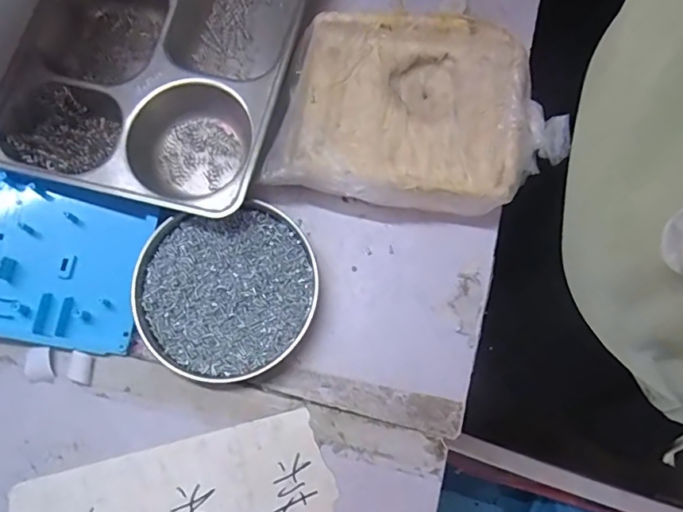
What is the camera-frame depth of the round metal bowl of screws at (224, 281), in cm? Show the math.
Edge pixels: (130, 292), (319, 292)
Physical size across the line of sight ≈ 14.4 cm
Size in the image = 319 - 130 = 189 px
Focal length ≈ 500 px
Distance from the camera = focal length × physical size / size in the image = 500 × 14.4 / 189 = 38.1 cm
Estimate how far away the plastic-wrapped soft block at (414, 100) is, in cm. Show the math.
Edge pixels: (288, 104), (570, 137)
Physical size across the line of sight ≈ 22.8 cm
Size in the image = √((570 - 288)² + (137 - 104)²) = 284 px
Distance from the camera = focal length × physical size / size in the image = 500 × 22.8 / 284 = 40.1 cm
